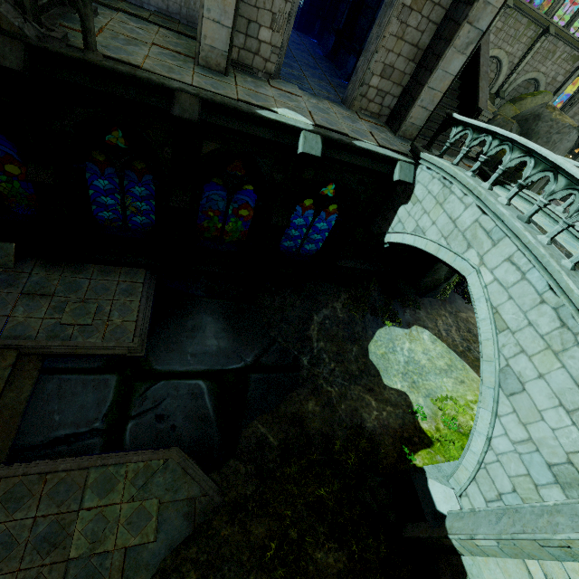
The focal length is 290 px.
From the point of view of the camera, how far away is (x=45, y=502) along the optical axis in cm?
614

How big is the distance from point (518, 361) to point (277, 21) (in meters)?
10.5

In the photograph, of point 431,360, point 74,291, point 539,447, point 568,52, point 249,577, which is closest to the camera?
point 539,447

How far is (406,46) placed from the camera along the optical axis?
29.3 feet

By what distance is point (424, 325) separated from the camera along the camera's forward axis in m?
13.8

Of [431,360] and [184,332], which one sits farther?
[431,360]

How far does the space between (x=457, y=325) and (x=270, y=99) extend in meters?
13.2

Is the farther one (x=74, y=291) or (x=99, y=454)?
(x=74, y=291)

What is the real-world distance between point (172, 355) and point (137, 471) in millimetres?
3225

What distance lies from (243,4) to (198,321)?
9327mm

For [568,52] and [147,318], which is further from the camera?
[568,52]

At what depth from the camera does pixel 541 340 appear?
565cm

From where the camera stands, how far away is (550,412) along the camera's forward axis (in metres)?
5.41

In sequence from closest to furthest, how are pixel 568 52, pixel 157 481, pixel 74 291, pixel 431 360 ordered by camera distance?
1. pixel 157 481
2. pixel 74 291
3. pixel 431 360
4. pixel 568 52

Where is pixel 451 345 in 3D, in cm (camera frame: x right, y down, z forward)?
(749, 257, 1335)

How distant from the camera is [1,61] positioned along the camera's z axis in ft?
17.7

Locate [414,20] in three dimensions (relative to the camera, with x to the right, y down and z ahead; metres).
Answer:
(3.67, -7.88, 8.48)

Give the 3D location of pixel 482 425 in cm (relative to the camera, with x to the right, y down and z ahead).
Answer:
(435, 307, 653)

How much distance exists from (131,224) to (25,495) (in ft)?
25.5

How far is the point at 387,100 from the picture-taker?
1011 cm

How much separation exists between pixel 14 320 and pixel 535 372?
504 inches

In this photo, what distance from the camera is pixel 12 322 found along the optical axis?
8.06m

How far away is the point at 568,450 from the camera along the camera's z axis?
16.8ft
